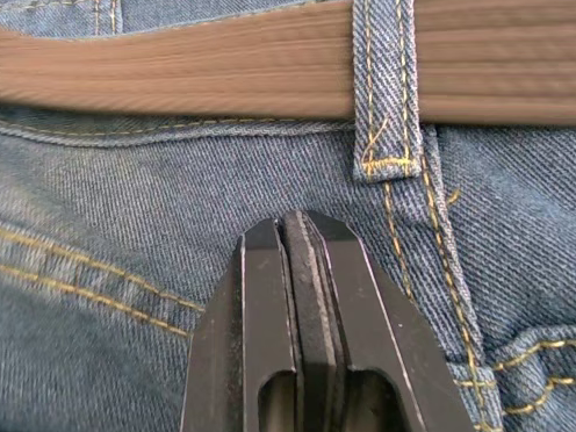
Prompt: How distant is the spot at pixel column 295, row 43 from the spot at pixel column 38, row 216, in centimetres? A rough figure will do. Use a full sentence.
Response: In the real scene, the spot at pixel column 38, row 216 and the spot at pixel column 295, row 43 are separated by 7cm, point to point.

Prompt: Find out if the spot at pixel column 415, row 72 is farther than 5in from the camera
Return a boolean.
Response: False

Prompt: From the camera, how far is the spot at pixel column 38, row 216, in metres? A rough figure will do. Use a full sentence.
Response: Measured from the camera, the spot at pixel column 38, row 216 is 0.10m away.

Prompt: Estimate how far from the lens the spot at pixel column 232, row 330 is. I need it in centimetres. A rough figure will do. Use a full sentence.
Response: The estimated depth of the spot at pixel column 232, row 330 from the camera is 6cm.

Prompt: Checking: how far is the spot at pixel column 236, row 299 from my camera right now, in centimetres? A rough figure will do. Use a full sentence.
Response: The spot at pixel column 236, row 299 appears at a camera distance of 7cm.

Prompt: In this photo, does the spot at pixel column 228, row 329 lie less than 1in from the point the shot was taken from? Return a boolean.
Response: False

